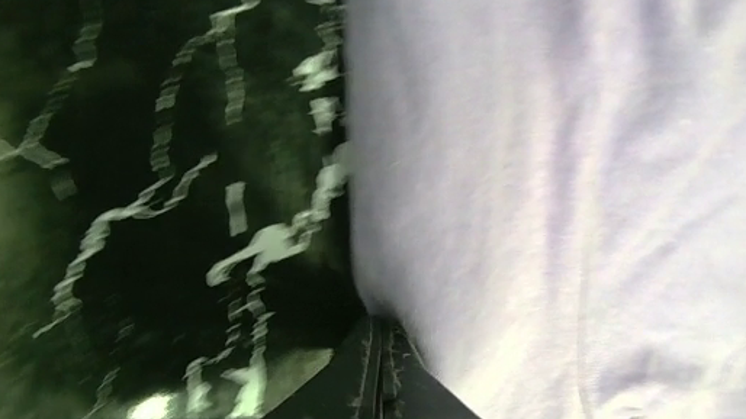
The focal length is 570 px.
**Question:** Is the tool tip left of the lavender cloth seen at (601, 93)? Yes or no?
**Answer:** yes

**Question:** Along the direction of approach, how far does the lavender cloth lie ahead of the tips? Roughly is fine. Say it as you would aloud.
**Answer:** two inches

